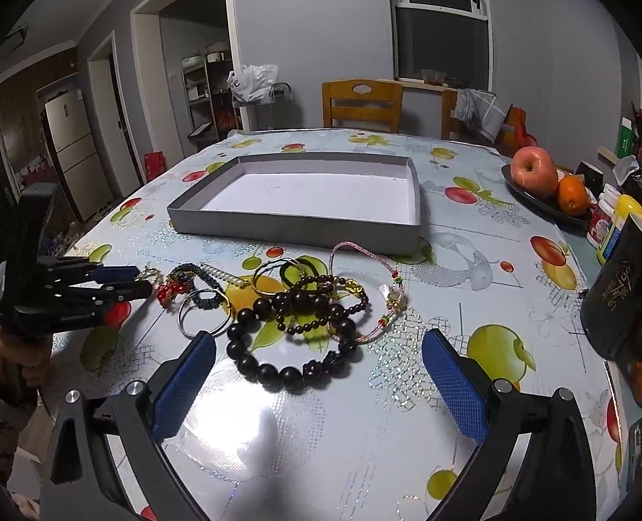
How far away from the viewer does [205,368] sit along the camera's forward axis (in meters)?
0.10

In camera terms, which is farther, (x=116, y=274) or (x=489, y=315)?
(x=116, y=274)

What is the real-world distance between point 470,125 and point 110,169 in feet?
12.10

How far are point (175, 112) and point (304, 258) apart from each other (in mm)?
2662

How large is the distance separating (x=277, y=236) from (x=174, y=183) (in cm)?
35.1

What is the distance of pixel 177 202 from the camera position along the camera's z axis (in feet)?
0.98

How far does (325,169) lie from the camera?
39.1cm

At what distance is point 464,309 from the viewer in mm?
184

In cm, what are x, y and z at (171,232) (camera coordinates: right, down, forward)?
(-20.1, -3.8, 30.3)

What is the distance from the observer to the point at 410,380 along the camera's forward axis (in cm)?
14.5

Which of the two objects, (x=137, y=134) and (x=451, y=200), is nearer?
(x=451, y=200)

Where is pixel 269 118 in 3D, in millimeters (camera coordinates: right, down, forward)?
(-318, -887, 1411)

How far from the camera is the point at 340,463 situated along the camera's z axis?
0.11 metres

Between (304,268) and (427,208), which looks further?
(427,208)

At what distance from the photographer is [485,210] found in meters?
0.30

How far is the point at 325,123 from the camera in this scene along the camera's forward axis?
4.006ft

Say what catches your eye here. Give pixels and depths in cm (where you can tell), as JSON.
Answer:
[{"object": "dark plate", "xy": [537, 199]}, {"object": "pink cord bracelet", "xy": [360, 256]}, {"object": "black bead bracelet", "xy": [273, 373]}, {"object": "tray", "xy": [294, 227], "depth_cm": 24.4}, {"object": "black mug", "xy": [620, 298]}]

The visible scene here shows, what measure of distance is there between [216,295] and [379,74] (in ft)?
4.46
